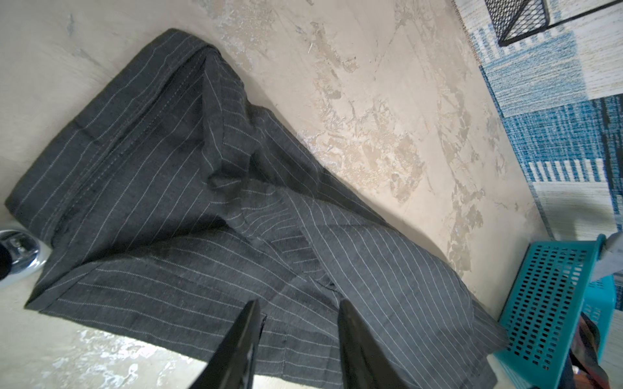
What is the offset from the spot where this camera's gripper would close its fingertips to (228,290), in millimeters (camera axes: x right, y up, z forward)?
(-61, -33, 97)

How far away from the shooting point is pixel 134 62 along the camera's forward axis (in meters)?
0.17

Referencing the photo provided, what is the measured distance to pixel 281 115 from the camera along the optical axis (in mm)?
233

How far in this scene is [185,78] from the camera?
181 millimetres

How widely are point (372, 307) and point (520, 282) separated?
48.9cm

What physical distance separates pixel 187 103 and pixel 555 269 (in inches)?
29.14

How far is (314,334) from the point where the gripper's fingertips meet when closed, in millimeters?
188

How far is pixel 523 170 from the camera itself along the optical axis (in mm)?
539

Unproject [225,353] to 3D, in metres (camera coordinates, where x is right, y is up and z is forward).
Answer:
(-0.022, -0.047, 0.066)

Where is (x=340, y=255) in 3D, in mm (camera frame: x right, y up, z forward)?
(42, -63, 219)

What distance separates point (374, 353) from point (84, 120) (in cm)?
22.1

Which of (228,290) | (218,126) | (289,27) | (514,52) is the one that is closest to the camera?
(218,126)

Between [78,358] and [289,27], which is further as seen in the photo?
[289,27]

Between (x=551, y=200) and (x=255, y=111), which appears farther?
(x=551, y=200)

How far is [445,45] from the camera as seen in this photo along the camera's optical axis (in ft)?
1.16

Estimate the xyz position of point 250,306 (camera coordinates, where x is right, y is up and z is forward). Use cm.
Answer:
(-1.9, -4.4, 8.7)

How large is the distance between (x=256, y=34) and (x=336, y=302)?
27.8cm

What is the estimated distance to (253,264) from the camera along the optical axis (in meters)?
0.20

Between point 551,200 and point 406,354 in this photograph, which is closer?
point 406,354

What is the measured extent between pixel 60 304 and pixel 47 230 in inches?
1.95

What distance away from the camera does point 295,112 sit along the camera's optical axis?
24.0cm

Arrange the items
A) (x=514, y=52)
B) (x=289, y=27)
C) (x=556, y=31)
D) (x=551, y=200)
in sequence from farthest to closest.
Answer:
(x=551, y=200)
(x=514, y=52)
(x=556, y=31)
(x=289, y=27)

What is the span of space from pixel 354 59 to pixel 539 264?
2.005 ft

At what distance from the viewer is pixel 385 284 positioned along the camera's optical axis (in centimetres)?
25.8

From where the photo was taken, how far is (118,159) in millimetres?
167

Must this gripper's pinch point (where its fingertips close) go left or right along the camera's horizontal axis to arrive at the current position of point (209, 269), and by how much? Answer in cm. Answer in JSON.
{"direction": "left", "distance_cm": 7.2}

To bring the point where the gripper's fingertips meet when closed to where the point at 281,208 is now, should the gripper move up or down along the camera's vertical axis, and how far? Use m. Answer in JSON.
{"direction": "up", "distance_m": 0.035}
